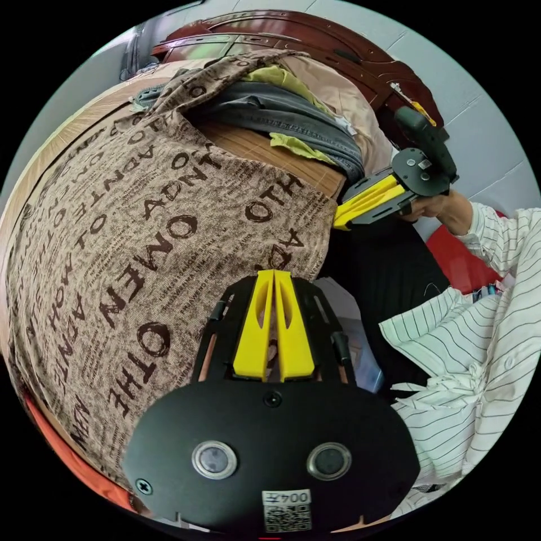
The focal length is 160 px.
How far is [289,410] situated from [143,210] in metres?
0.25

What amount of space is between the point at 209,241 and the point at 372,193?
21.9cm

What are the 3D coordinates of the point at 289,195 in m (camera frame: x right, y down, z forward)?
(0.025, -0.124, 0.229)

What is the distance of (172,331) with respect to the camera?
136mm

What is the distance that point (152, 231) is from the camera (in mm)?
154

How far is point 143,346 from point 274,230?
0.21 m

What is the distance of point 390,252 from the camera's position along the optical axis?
10.24 inches

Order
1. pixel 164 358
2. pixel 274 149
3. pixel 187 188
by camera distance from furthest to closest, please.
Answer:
pixel 274 149 > pixel 187 188 > pixel 164 358

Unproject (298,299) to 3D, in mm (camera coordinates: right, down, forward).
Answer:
(15, 14, 96)

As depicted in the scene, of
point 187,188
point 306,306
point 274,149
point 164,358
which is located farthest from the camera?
point 274,149

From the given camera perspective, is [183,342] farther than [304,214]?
No

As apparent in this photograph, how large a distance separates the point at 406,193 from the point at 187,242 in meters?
0.27

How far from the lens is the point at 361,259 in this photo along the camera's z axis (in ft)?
0.95

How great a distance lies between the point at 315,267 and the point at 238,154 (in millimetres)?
237

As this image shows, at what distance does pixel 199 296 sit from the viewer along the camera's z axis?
0.500ft

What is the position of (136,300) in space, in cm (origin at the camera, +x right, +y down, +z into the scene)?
(-14.8, 2.7, 13.0)

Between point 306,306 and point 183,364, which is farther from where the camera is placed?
point 183,364

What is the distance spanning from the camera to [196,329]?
14.4cm

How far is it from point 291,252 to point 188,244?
0.402 feet

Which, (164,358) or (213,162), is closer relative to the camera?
(164,358)

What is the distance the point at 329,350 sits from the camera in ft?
0.22

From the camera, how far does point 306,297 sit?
0.10 meters

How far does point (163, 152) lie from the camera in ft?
0.59
